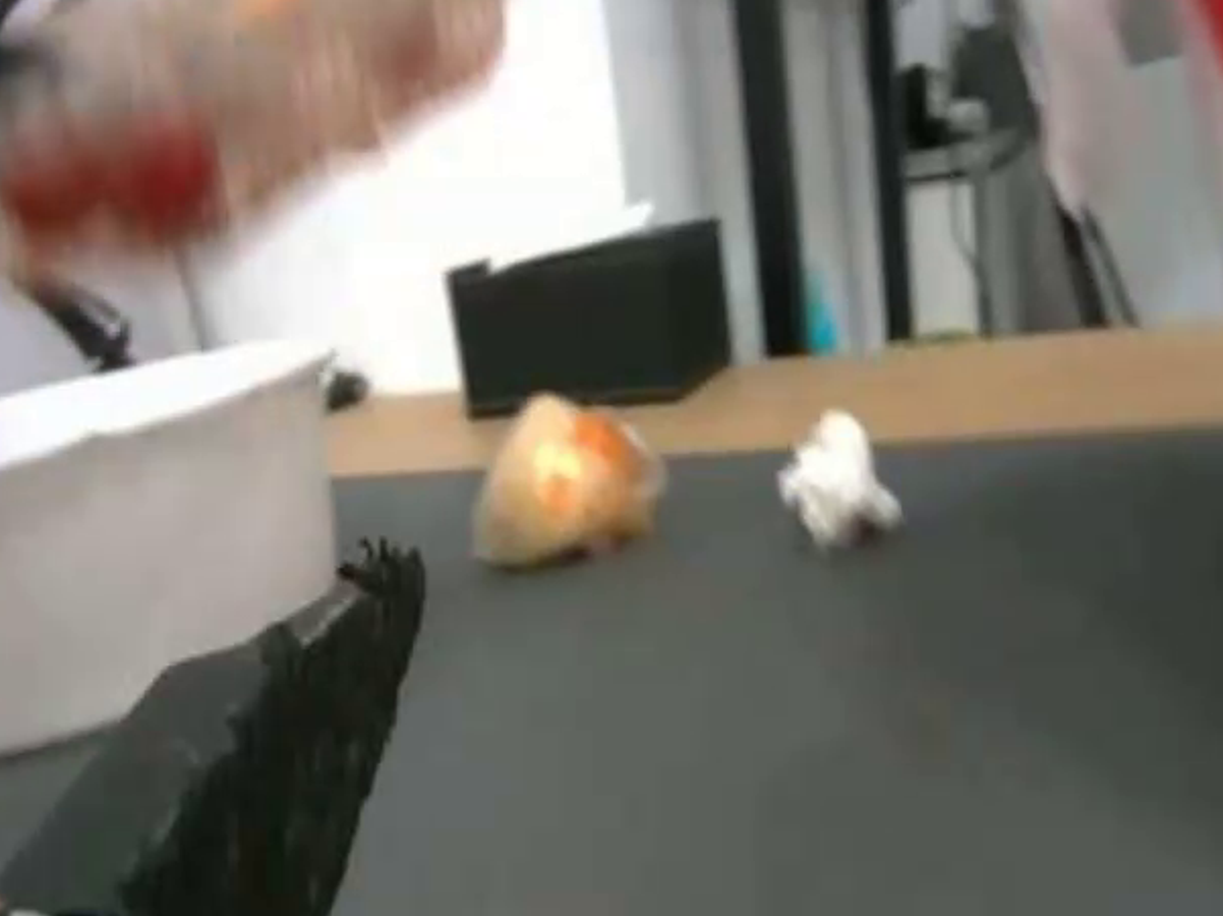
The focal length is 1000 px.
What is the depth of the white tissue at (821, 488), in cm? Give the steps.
Real size ≈ 4.2 cm
Opposite edges: (787, 504), (872, 465)
Apparent size = √((872 - 787)² + (504 - 465)²) = 94 px
Distance from the camera = focal length · real size / apparent size = 1000 · 4.2 / 94 = 44.7 cm
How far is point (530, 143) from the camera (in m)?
0.894
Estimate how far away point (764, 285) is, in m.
1.028
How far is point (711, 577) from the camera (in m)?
0.453
